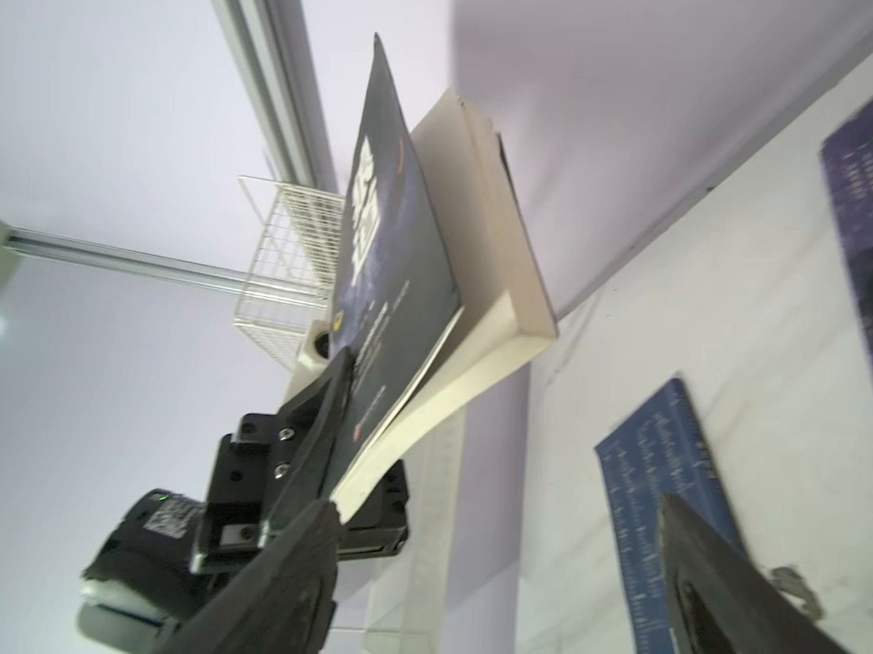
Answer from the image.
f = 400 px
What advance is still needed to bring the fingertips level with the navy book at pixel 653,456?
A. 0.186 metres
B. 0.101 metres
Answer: A
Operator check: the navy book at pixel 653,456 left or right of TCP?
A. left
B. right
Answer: B
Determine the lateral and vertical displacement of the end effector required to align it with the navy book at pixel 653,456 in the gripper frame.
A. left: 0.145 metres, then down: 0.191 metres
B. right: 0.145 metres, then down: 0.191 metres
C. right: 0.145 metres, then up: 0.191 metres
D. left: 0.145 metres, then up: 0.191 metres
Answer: B
